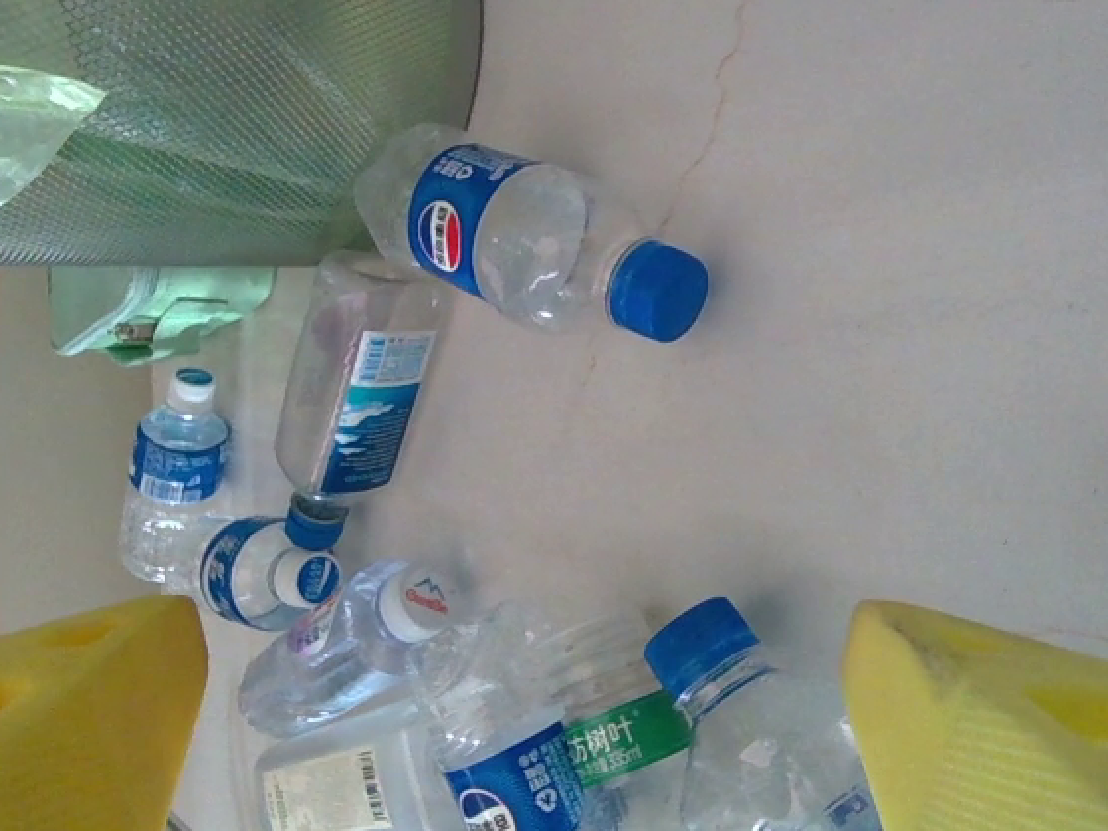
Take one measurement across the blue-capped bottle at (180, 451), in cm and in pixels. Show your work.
Real span: about 15.6 cm
Endpoints: (162, 581), (192, 367)
Apparent span = sqrt((192 - 162)^2 + (581 - 367)^2) = 216 px
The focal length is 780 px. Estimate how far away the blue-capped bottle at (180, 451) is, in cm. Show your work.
Distance = focal length * real span / apparent span = 780 * 15.6 / 216 = 56.3 cm
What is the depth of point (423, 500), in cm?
39.6
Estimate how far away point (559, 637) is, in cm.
26.4
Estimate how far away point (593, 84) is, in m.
0.309
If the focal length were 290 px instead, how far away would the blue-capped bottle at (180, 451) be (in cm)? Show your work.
Distance = focal length * real span / apparent span = 290 * 15.6 / 216 = 20.9 cm
